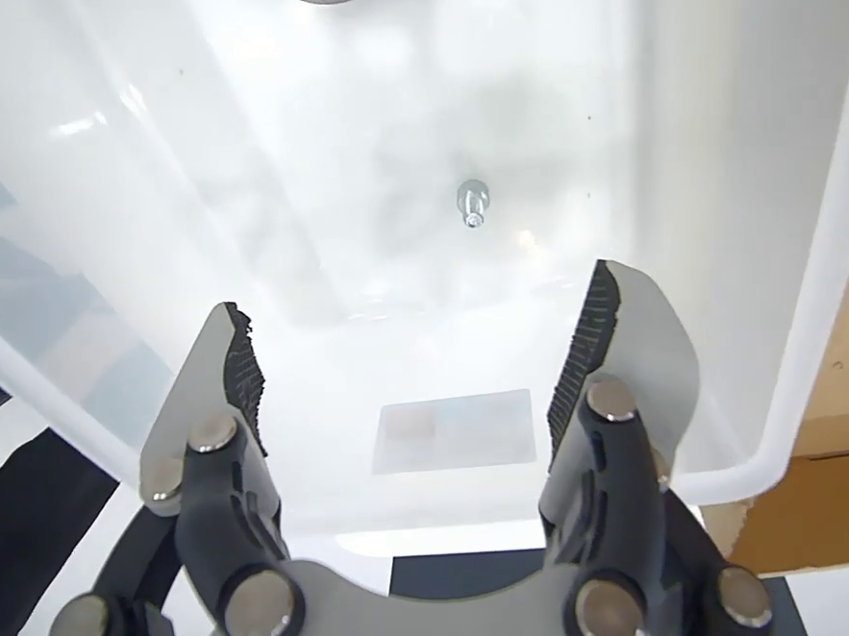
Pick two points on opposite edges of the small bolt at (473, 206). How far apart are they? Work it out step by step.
Real size ≈ 1.8 cm
Endpoints: (473, 179), (473, 227)
Size in pixels = 227 - 179 = 48 px
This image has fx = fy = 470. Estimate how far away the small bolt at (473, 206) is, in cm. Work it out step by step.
Depth = focal length * real size / size in pixels = 470 * 1.8 / 48 = 17.6 cm
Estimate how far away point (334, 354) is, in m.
0.247
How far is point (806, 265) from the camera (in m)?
0.090
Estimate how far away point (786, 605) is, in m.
0.734
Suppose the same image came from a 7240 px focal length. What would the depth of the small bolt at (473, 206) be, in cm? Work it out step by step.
Depth = focal length * real size / size in pixels = 7240 * 1.8 / 48 = 271.5 cm
